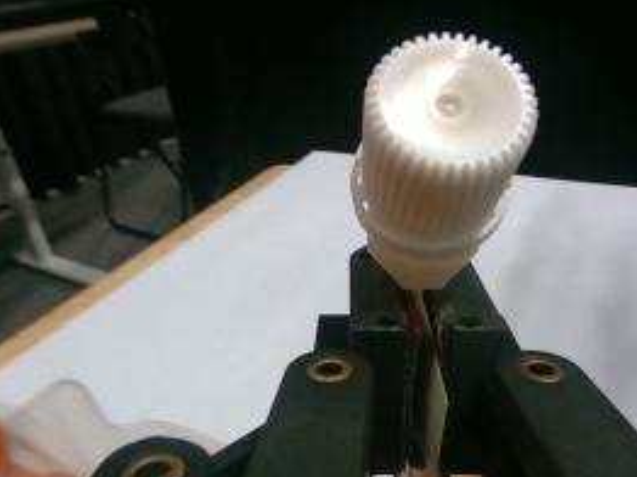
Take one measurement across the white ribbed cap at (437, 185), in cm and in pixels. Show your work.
Actual size ≈ 4.0 cm
Endpoints: (420, 288), (462, 36)
Size in pixels = √((462 − 420)² + (288 − 36)²) = 255 px
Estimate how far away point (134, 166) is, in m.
2.51
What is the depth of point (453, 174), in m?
0.07
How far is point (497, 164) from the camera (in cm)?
7.1
